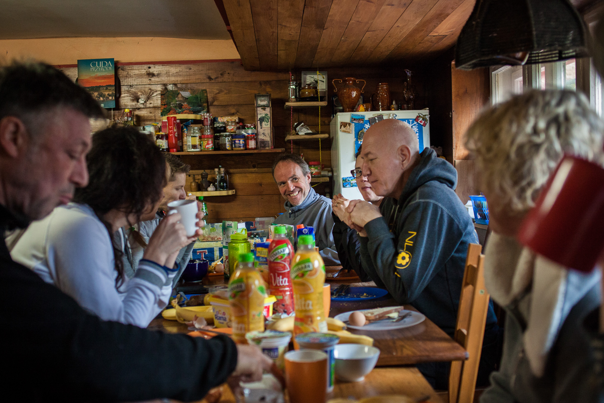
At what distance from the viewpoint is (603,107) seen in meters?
2.80

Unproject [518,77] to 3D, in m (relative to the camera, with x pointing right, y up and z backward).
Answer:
(1.78, 1.01, -3.83)

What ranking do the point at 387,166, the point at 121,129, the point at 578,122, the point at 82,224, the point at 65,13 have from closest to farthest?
the point at 578,122 → the point at 82,224 → the point at 121,129 → the point at 387,166 → the point at 65,13

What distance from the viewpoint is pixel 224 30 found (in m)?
4.59

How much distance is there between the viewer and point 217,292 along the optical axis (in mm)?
1402

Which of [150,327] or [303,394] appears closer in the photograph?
[303,394]

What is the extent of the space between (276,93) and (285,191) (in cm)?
158

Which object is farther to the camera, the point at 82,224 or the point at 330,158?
the point at 330,158

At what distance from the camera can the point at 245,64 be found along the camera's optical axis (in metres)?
4.65

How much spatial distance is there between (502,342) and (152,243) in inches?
50.8

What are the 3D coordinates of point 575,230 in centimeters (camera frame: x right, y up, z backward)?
(33, -3, -56)

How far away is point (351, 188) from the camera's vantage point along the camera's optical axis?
436 cm

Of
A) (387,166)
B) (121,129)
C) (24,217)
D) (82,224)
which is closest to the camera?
(24,217)

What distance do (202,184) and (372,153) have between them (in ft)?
9.68

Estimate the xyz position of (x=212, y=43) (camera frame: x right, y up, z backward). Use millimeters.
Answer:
(-934, 1657, -4887)

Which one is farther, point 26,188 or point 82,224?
point 82,224

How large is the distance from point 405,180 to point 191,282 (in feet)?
3.83

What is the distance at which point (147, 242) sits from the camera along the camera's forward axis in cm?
268

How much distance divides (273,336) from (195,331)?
37 cm

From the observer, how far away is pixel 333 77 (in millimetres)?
4933

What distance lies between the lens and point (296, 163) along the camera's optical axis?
12.3 ft

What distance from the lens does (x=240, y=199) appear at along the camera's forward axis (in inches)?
197

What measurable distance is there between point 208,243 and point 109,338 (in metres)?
3.47
